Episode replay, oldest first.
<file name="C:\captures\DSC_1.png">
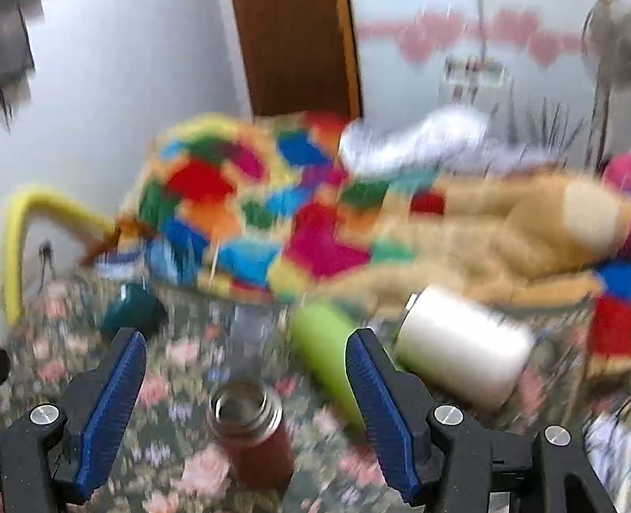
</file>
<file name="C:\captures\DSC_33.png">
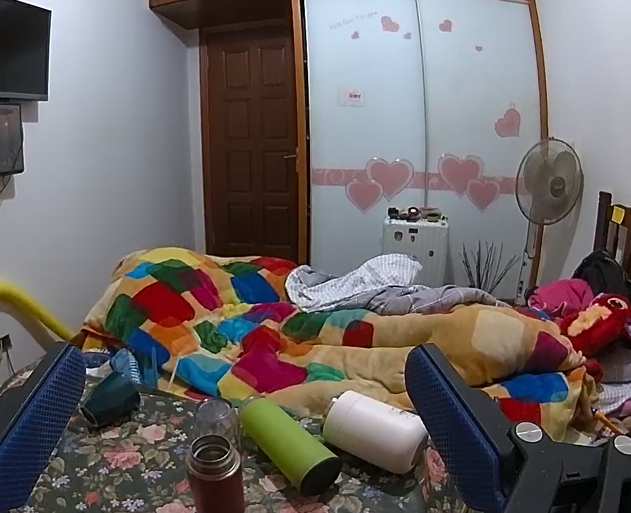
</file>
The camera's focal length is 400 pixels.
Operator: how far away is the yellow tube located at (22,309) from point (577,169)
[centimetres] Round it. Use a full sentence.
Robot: Between point (577,169) and the yellow tube located at (22,309), the distance is 266 cm.
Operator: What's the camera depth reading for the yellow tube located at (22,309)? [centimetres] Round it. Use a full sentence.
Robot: The photo places the yellow tube located at (22,309) at a depth of 135 cm.
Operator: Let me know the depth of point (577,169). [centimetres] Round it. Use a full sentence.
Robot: The distance from the camera to point (577,169) comes out to 164 cm.
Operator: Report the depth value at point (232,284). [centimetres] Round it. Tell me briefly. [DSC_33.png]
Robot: In camera coordinates, point (232,284) has a depth of 127 cm.
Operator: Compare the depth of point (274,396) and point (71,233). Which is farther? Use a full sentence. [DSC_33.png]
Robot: Of point (274,396) and point (71,233), the more distant from the viewpoint is point (71,233).
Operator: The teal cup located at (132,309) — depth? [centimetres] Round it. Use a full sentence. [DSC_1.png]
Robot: The z-distance from the camera to the teal cup located at (132,309) is 48 cm.
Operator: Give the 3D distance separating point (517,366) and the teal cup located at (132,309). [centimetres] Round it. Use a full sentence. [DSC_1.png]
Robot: The distance separating point (517,366) and the teal cup located at (132,309) is roughly 45 cm.
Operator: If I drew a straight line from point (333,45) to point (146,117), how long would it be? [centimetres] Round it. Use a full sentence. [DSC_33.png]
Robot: Taking depth into account, point (333,45) and point (146,117) are 130 cm apart.
